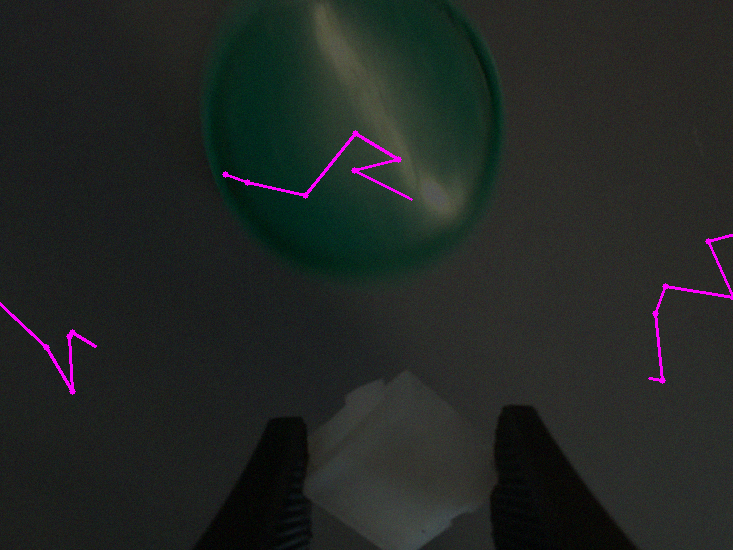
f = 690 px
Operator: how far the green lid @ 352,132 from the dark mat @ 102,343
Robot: About 9.6 centimetres
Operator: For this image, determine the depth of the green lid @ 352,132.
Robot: About 20.1 centimetres
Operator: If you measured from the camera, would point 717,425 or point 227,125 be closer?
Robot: Point 227,125
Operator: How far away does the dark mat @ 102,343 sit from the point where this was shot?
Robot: About 20.7 centimetres
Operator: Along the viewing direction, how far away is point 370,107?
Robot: About 20.0 centimetres
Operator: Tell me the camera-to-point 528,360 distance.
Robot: About 22.6 centimetres
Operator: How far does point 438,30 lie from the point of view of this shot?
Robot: About 19.9 centimetres
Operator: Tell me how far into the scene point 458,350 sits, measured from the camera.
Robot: About 22.3 centimetres
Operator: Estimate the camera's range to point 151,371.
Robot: About 21.1 centimetres
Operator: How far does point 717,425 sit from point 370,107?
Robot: About 16.0 centimetres
